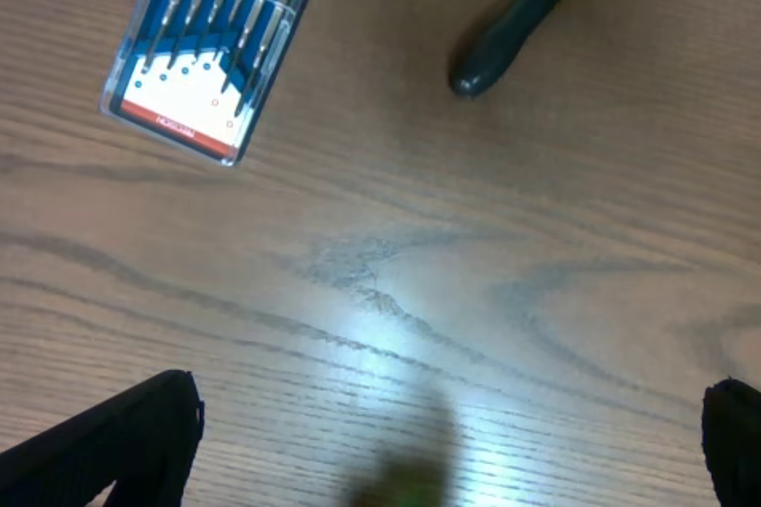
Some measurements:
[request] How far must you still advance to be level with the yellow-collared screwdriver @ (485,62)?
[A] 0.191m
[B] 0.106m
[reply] A
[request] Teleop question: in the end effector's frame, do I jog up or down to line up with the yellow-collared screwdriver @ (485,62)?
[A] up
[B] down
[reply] A
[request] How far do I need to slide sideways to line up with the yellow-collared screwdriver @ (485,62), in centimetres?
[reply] Right by 1.5cm.
